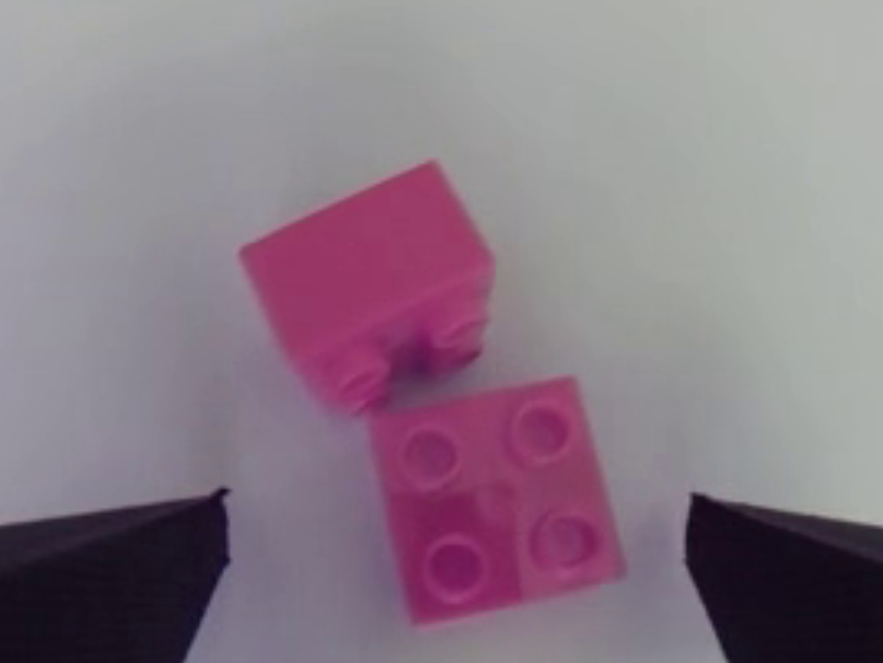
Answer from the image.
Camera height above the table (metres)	0.13
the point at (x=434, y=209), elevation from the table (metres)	0.03
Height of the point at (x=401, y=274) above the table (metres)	0.03
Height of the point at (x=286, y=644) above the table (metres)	0.00
